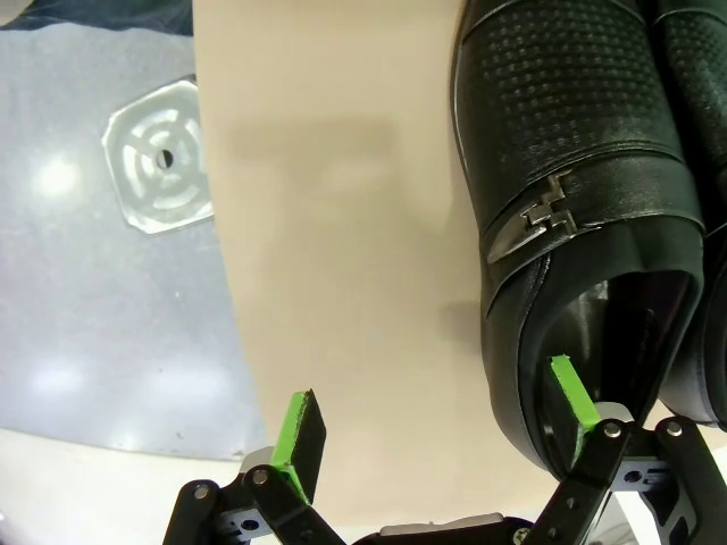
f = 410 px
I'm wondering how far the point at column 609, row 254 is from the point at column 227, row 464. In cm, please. 162.8 centimetres
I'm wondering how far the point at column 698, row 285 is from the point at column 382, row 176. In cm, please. 14.3 centimetres
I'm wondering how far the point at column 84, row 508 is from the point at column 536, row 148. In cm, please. 252.3 centimetres
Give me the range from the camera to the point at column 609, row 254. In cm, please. 11.0 centimetres
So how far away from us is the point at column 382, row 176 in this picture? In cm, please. 19.0 centimetres
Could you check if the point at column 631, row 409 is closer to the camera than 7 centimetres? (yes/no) no
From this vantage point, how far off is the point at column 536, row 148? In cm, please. 13.0 centimetres
